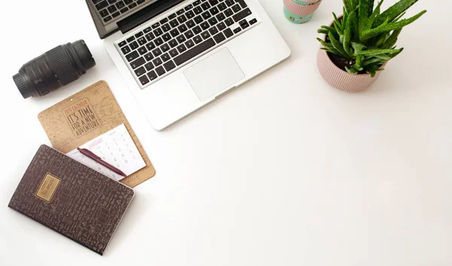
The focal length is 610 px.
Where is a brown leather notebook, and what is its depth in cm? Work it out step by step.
Pixel: (71, 199)
Edges: (23, 175), (118, 223)
Span in the image = sqrt((118 - 23)^2 + (223 - 175)^2) = 106 px
Real span: about 20.8 cm
Depth = focal length * real span / span in the image = 610 * 20.8 / 106 = 119.7 cm
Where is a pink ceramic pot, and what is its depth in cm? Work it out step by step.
Pixel: (343, 74)
Edges: (317, 62), (368, 87)
Span in the image = sqrt((368 - 317)^2 + (87 - 62)^2) = 57 px
Real span: about 11.2 cm
Depth = focal length * real span / span in the image = 610 * 11.2 / 57 = 119.9 cm
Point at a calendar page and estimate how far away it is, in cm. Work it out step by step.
Pixel: (112, 153)
Edges: (66, 154), (141, 156)
Span in the image = sqrt((141 - 66)^2 + (156 - 154)^2) = 75 px
Real span: about 15.1 cm
Depth = focal length * real span / span in the image = 610 * 15.1 / 75 = 122.8 cm
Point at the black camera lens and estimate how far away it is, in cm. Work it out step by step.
Pixel: (53, 69)
Edges: (17, 87), (90, 52)
Span in the image = sqrt((90 - 17)^2 + (87 - 52)^2) = 81 px
Real span: about 16.3 cm
Depth = focal length * real span / span in the image = 610 * 16.3 / 81 = 122.8 cm
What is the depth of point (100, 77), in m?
1.28
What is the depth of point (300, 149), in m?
1.24
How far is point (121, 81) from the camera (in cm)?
127.4
